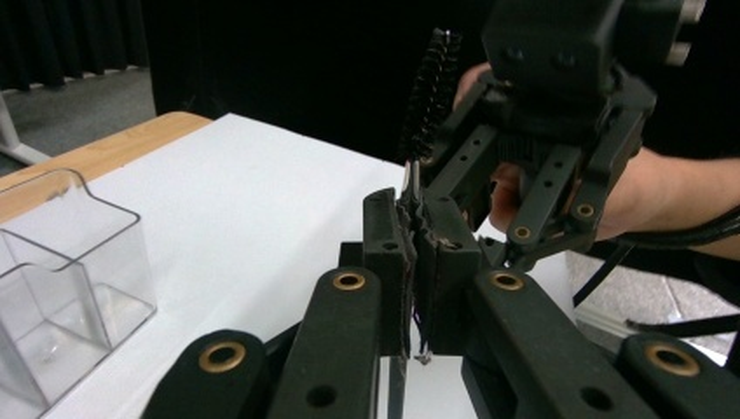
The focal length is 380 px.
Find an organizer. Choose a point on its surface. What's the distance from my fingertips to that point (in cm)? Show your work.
Where the fingertips would meet: pixel (402, 235), depth ≈ 11.4 cm
Organizer: pixel (77, 302), depth ≈ 21.0 cm
Ahead = object depth - fingertip depth = 21.0 - 11.4 = 9.6 cm
Right of the fingertips ≈ -17.3 cm
Down from the fingertips ≈ 4.4 cm
Distance = √(ahead² + right² + down²) = √(9.6² + (-17.3)² + 4.4²) = 20.3 cm
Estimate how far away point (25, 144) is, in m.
1.505
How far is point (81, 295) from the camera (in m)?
0.211
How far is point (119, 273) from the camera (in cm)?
23.2
